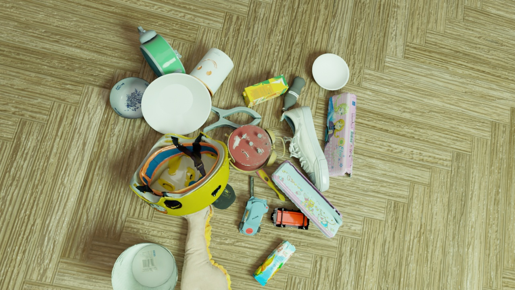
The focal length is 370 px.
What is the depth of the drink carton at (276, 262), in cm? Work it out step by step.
Edges: (290, 243), (257, 281)
Physical size ~ 12.9 cm
Size in the image = sqrt((290 - 257)**2 + (281 - 243)**2) = 50 px
Distance from the camera = focal length * physical size / size in the image = 370 * 12.9 / 50 = 95.5 cm
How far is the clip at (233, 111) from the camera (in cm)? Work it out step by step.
Edges: (204, 128), (260, 120)
Physical size ~ 15.5 cm
Size in the image = sqrt((260 - 204)**2 + (128 - 120)**2) = 57 px
Distance from the camera = focal length * physical size / size in the image = 370 * 15.5 / 57 = 100.6 cm
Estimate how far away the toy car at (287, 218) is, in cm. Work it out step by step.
Edges: (270, 216), (309, 220)
Physical size ~ 10.2 cm
Size in the image = sqrt((309 - 270)**2 + (220 - 216)**2) = 39 px
Distance from the camera = focal length * physical size / size in the image = 370 * 10.2 / 39 = 96.8 cm
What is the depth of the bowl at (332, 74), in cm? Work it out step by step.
Edges: (311, 71), (349, 71)
Physical size ~ 10.9 cm
Size in the image = 349 - 311 = 38 px
Distance from the camera = focal length * physical size / size in the image = 370 * 10.9 / 38 = 106.1 cm
